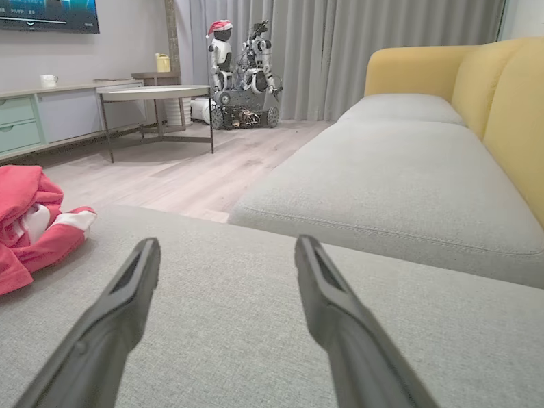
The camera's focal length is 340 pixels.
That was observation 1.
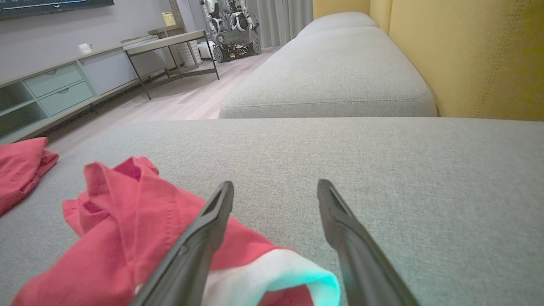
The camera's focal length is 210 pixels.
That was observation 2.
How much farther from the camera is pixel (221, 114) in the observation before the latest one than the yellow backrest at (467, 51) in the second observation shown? 3.02 m
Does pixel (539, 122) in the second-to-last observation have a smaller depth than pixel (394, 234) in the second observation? No
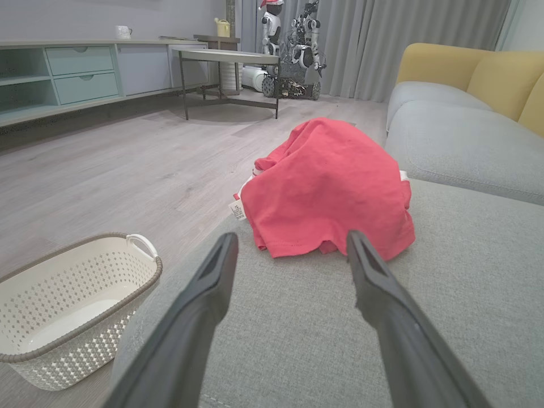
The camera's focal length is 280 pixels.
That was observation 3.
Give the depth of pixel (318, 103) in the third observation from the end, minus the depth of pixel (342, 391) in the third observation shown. 3.60 m
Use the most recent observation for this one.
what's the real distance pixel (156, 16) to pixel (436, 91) 2.40 m
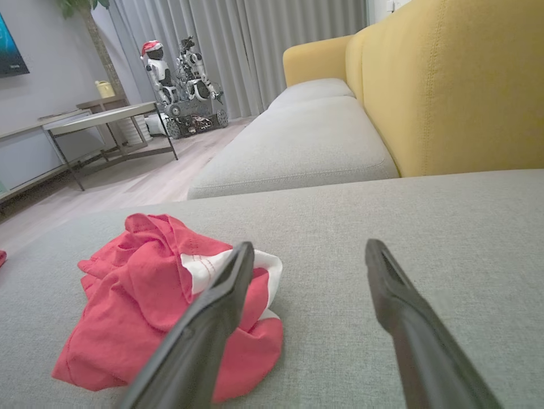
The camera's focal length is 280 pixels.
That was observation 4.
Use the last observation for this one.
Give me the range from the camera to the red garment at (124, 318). 0.20 m
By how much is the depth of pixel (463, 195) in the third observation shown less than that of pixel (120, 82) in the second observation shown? 1.65 m
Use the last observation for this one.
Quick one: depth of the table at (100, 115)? 2.06 m
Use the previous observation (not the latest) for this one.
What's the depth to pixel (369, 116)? 2.73 m
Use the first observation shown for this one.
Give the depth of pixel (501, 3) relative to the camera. 3.03 m
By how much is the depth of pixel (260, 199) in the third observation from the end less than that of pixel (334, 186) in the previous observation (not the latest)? 0.08 m
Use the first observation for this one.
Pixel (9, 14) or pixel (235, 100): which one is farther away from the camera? Pixel (235, 100)
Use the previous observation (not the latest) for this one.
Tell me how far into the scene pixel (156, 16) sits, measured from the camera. 2.50 m
